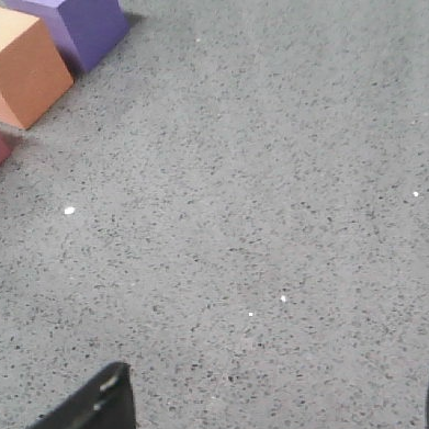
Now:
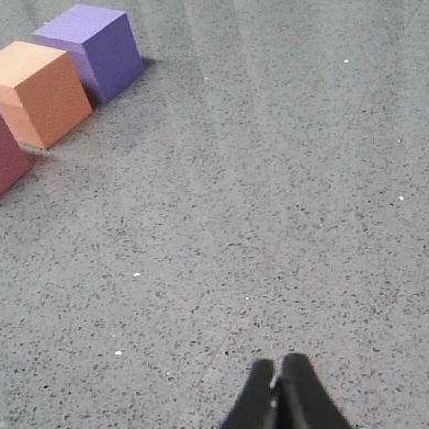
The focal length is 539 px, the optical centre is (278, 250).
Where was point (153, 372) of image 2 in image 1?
[153, 400]
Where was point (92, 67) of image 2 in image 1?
[70, 32]
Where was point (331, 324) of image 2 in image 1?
[341, 345]
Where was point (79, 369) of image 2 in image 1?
hidden
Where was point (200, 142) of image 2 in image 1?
[194, 121]
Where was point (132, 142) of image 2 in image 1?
[119, 121]
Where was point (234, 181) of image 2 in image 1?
[233, 172]
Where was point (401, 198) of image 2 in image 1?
[415, 193]
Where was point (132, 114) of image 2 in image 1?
[117, 86]
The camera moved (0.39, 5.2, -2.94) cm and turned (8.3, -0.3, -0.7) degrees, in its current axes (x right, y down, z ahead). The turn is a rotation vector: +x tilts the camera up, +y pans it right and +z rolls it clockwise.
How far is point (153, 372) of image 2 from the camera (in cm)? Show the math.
Match in image 1: (153, 400)
Lens distortion: small
With the camera's turn undone = (153, 400) rotated by (-8.3, 0.3, 0.7) degrees = (147, 486)
Shift in y = 486 - 372 = 114 px
Pixels from centre = 486 - 250 = 236 px
Depth = (focal length · move down - pixels from centre · move ahead) / shift = (539 · 5.2 - 236 · (-2.94)) / 114 = (2802.8 - (-693.84)) / 114 = 3496.64 / 114 = 30.7 cm
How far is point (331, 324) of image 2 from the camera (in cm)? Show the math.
Match in image 1: (341, 345)
Lens distortion: small
With the camera's turn undone = (341, 345) rotated by (-8.3, 0.3, 0.7) degrees = (345, 429)
Shift in y = 429 - 324 = 105 px
Pixels from centre = 429 - 250 = 179 px
Depth = (focal length · move down - pixels from centre · move ahead) / shift = (539 · 5.2 - 179 · (-2.94)) / 105 = (2802.8 - (-526.26)) / 105 = 3329.06 / 105 = 31.7 cm
